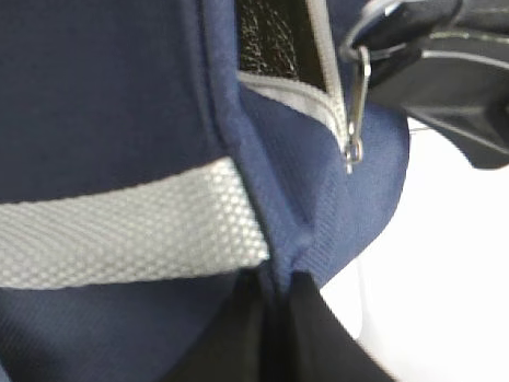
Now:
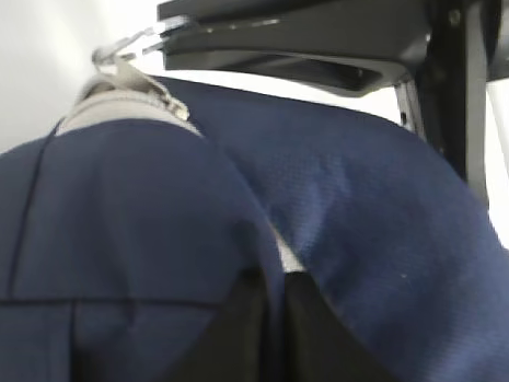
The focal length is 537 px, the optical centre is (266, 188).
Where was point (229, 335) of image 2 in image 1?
on the gripper
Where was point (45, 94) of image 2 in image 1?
out of view
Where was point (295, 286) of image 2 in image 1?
on the gripper
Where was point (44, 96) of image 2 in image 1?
out of view
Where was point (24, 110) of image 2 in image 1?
out of view
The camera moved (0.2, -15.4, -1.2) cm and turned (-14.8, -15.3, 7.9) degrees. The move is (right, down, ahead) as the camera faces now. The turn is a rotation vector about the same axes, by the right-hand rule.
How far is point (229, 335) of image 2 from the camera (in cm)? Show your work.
Match in image 1: it moves with the camera, so can't triangulate
Depth by eye ≈ 8.8 cm
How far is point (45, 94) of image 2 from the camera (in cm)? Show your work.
Match in image 1: out of view, so can't triangulate
Depth by eye ≈ 27.9 cm
